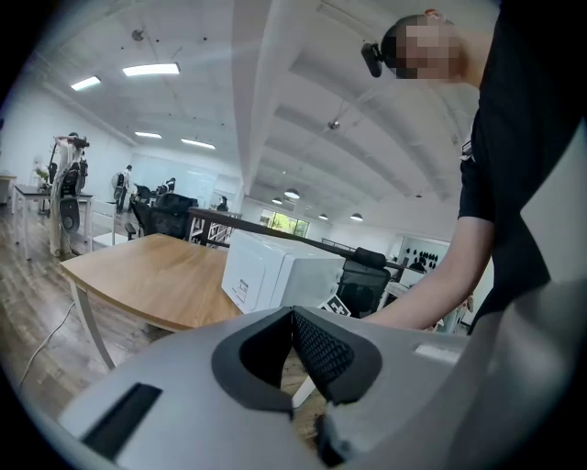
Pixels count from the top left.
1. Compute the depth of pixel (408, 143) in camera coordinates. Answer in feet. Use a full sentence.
Pixel (408, 143) sits 7.3 feet from the camera.
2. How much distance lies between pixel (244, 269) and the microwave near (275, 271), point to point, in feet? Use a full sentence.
The Euclidean distance from pixel (244, 269) to the microwave near (275, 271) measures 0.5 feet.
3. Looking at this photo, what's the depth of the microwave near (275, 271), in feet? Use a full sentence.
Measured from the camera, the microwave near (275, 271) is 1.1 feet away.
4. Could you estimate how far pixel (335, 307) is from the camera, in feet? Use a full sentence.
The estimated depth of pixel (335, 307) from the camera is 0.9 feet.
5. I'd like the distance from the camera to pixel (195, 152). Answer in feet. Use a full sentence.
Pixel (195, 152) has a depth from the camera of 13.9 feet.
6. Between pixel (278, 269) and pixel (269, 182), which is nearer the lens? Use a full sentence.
Weighing pixel (269, 182) against pixel (278, 269) for camera distance, the nearer is pixel (278, 269).
